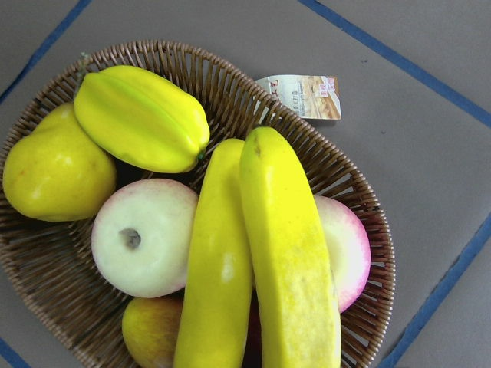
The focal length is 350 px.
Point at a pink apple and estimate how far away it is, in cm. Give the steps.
Position in the image: (347, 238)
Endpoints: (337, 201), (358, 296)
Size in the image = √((358 - 337)² + (296 - 201)²) = 97 px
True size ≈ 5.9 cm
Distance = focal length · true size / size in the image = 350 · 5.9 / 97 = 21.3 cm
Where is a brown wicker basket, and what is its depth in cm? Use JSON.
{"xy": [44, 256], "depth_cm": 27.5}
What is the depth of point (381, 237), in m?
0.243
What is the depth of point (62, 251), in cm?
28.6
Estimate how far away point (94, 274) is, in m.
0.287
